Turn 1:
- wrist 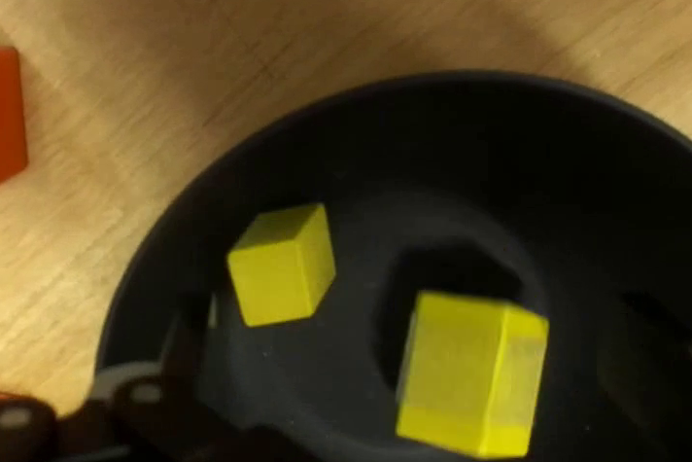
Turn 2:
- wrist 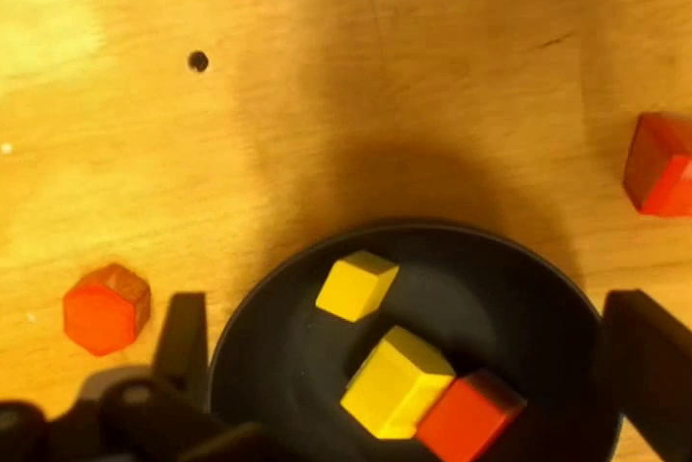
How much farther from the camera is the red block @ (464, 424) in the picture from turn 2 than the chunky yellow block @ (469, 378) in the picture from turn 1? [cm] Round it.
12 centimetres

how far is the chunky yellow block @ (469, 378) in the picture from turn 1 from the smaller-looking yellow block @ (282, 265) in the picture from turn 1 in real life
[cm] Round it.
Approx. 6 centimetres

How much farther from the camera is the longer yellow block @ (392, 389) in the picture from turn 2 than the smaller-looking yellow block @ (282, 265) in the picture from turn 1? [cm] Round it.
13 centimetres

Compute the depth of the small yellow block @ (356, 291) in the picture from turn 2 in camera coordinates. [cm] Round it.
Approx. 31 centimetres

